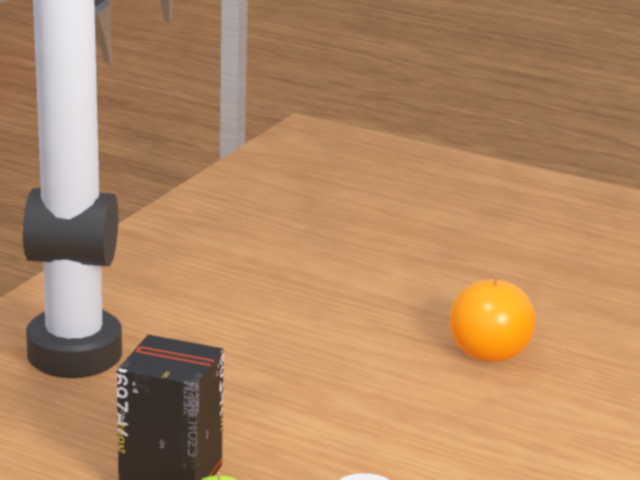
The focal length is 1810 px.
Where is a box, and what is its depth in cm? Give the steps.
Position in the image: (170, 411)
Opposite edges: (117, 406), (222, 406)
Size in pixels = 222 - 117 = 105 px
Actual size ≈ 9.4 cm
Depth = focal length · actual size / size in pixels = 1810 · 9.4 / 105 = 162.0 cm
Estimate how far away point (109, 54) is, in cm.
193.5
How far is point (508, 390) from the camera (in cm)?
172.3
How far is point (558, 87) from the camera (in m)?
4.618
